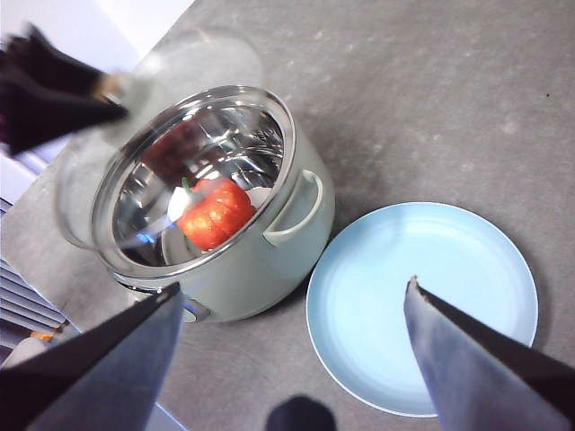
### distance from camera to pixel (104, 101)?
Looks like 35 centimetres.

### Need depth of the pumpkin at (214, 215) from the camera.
Looks like 41 centimetres.

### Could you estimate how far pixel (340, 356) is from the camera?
I'd estimate 38 centimetres.

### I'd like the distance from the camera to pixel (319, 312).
41 centimetres.

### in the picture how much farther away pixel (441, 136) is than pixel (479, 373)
It's 39 centimetres deeper.

